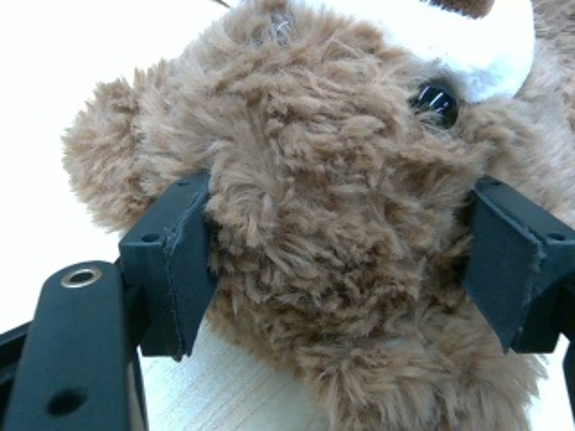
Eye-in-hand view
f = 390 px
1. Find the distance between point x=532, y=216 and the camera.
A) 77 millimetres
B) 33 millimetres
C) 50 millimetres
A) 77 millimetres
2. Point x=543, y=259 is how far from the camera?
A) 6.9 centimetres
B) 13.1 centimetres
A) 6.9 centimetres
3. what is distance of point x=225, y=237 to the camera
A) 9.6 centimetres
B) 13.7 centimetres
A) 9.6 centimetres
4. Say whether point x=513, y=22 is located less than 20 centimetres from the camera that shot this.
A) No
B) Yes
B) Yes
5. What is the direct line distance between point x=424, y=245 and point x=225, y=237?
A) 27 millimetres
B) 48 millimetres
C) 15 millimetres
B) 48 millimetres
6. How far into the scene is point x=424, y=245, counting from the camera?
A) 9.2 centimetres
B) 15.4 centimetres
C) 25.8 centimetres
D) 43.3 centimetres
A) 9.2 centimetres
